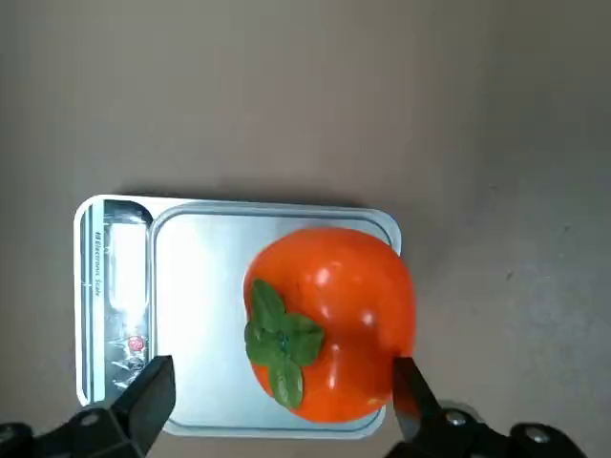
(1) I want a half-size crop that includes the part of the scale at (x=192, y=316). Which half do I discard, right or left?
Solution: right
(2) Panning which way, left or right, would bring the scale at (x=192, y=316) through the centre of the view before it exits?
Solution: left
